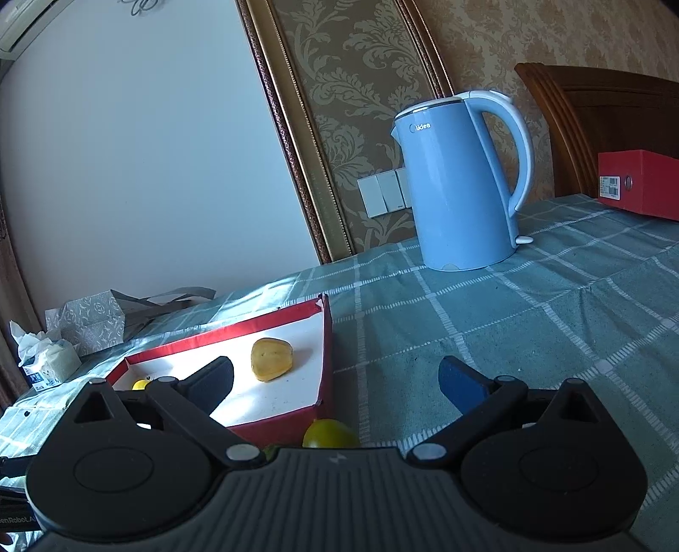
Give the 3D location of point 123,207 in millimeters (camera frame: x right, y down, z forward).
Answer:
(-642, -207, 772)

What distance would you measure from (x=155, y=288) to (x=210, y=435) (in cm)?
93.0

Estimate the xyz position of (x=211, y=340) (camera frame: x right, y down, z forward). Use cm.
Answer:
(-16.5, 8.2, 38.0)

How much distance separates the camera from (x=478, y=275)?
375 mm

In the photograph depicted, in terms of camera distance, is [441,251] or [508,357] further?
[441,251]

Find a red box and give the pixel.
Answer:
(642, 185)

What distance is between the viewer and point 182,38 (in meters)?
0.622

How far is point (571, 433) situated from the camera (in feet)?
0.168

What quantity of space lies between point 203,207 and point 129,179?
27.6 cm

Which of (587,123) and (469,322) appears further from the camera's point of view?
(587,123)

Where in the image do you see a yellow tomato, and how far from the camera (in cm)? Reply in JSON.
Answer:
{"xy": [329, 433], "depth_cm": 16.6}

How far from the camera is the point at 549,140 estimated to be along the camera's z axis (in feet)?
2.228

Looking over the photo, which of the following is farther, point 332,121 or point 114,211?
point 114,211

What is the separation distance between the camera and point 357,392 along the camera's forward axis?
0.243 m

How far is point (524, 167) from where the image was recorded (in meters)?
0.340

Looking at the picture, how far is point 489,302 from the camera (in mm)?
307

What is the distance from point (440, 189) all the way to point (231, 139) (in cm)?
55.7

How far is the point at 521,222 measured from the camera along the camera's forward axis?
0.507 meters

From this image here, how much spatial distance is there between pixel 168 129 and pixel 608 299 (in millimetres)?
962
